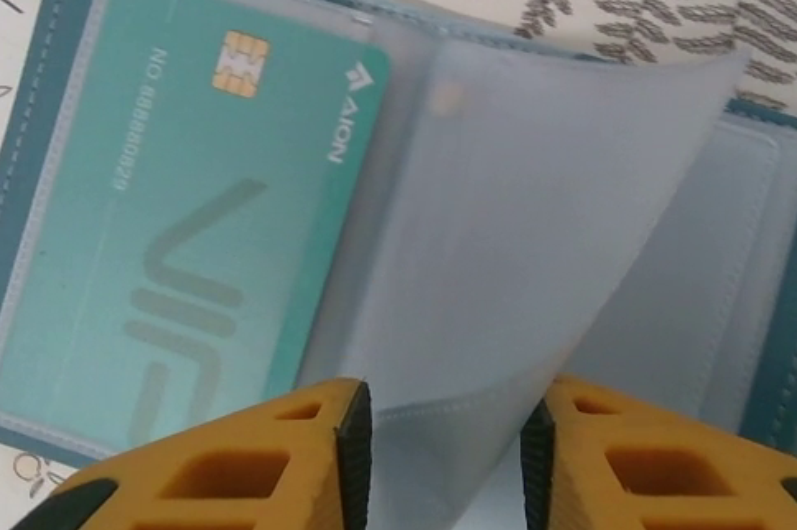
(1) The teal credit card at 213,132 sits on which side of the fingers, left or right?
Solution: left
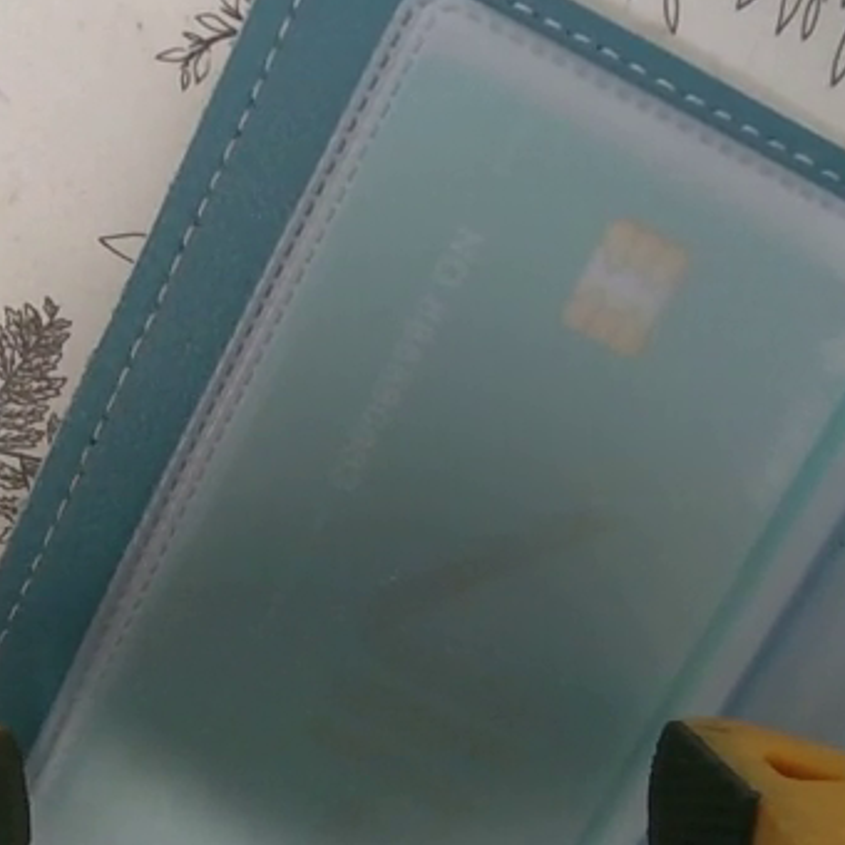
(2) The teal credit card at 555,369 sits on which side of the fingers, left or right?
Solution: right
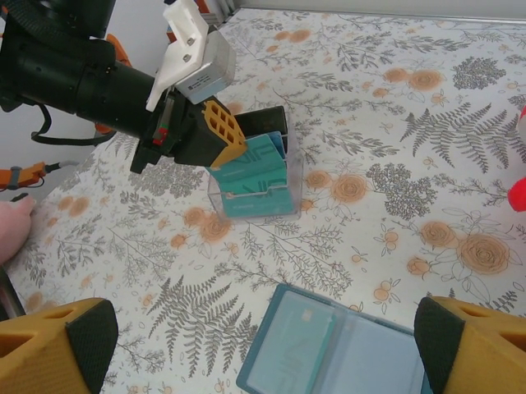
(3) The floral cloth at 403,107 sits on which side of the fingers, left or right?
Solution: right
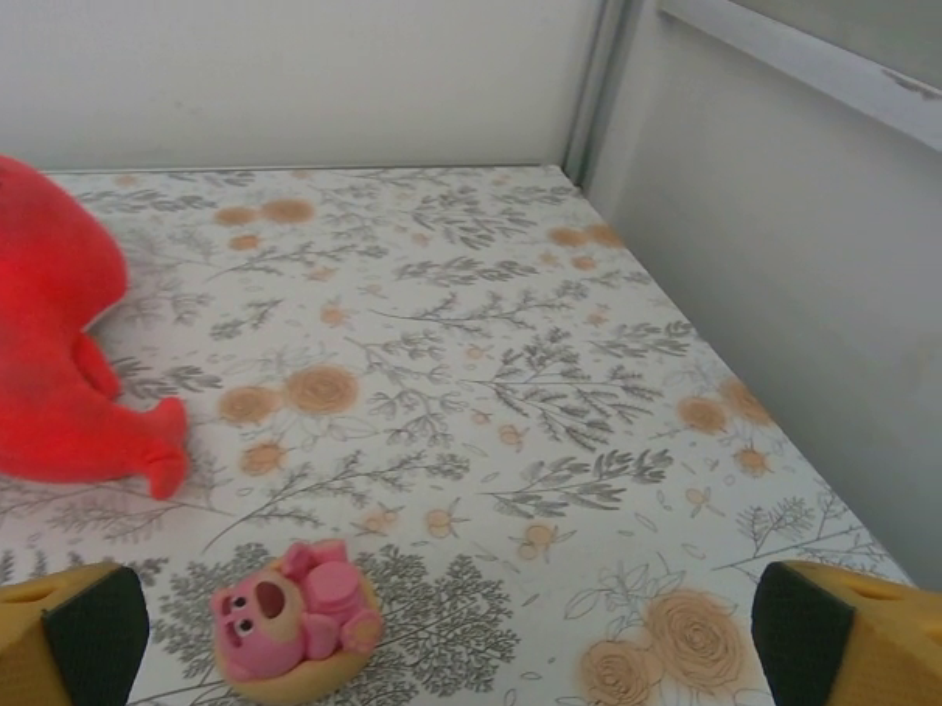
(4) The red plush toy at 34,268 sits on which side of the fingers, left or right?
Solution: left
